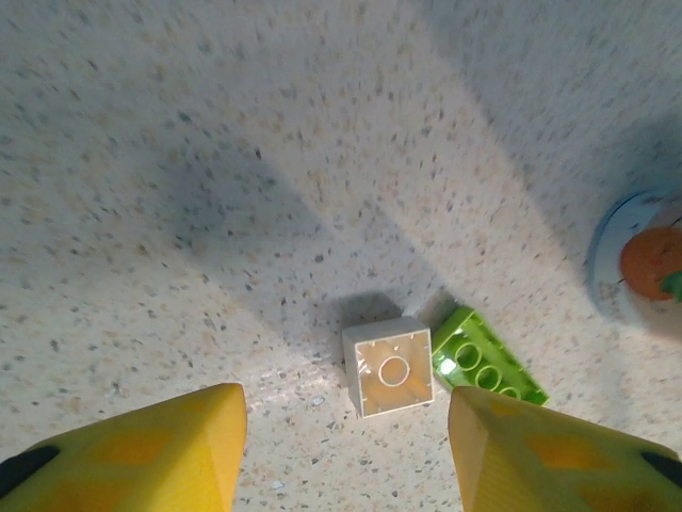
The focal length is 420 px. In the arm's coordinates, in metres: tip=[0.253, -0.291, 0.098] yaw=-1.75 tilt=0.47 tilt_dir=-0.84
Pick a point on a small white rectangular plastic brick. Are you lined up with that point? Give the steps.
Small white rectangular plastic brick: at (389, 372)
Going straight down, the gripper lands at: (288, 317)
Error right in the picture: about 0.036 m
Error up in the picture: about -0.019 m
Picture right, in the arm's axes = (cos(yaw), sin(yaw)) = (cos(-1.75), sin(-1.75)) = (-0.178, -0.984)
Picture up, in the arm's axes = (-sin(yaw), cos(yaw)) = (0.984, -0.178)
Move = error right * picture right + error up * picture up = 0.036 * (-0.178, -0.984) + (-0.019) * (0.984, -0.178) = (-0.025, -0.032) m
Target = tip + move = (0.253, -0.291) + (-0.025, -0.032) = (0.228, -0.323) m
Distance to move = sqrt((-0.025)^2 + (-0.032)^2) = 0.041 m
Lined up (within 0.02 m)? 0.041 >= 0.02, so no
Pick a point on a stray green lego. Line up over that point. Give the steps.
Stray green lego: at (470, 356)
Going straight down, the gripper lands at: (288, 317)
Error right in the picture: about 0.080 m
Error up in the picture: about -0.021 m
Picture right, in the arm's axes = (cos(yaw), sin(yaw)) = (cos(-1.75), sin(-1.75)) = (-0.178, -0.984)
Picture up, in the arm's axes = (-sin(yaw), cos(yaw)) = (0.984, -0.178)
Move = error right * picture right + error up * picture up = 0.080 * (-0.178, -0.984) + (-0.021) * (0.984, -0.178) = (-0.035, -0.075) m
Target = tip + move = (0.253, -0.291) + (-0.035, -0.075) = (0.218, -0.366) m
Distance to move = sqrt((-0.035)^2 + (-0.075)^2) = 0.083 m
Lined up before moving (within 0.02 m)? 0.083 >= 0.02, so no
